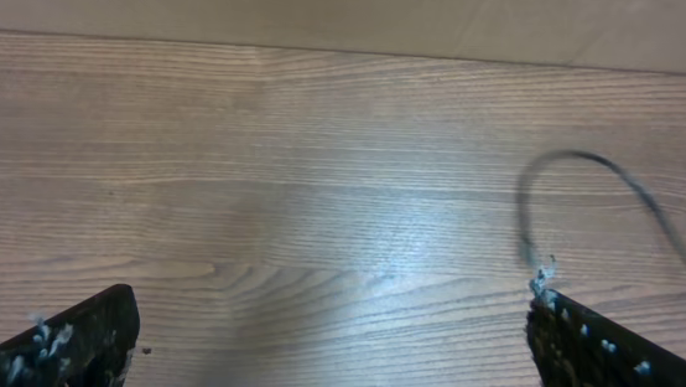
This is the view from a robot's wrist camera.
The horizontal and vertical correction to target the plain brown board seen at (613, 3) is 10.5 in to the right and 1.7 in up.
Moving straight along its axis, the tool tip reaches the level of the plain brown board after 13.5 in.
